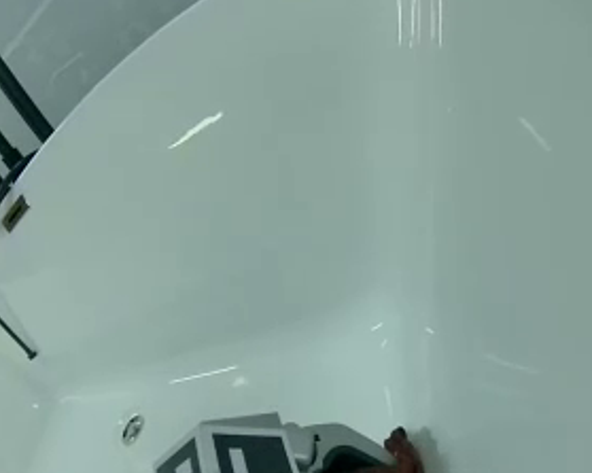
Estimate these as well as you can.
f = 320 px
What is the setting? Inside a white bathtub
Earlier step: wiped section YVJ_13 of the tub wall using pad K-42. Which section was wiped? Section YVJ_13
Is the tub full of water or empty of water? The tub looks empty of water.
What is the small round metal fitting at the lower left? Drain
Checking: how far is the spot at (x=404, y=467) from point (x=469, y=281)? Roughly 176 mm.
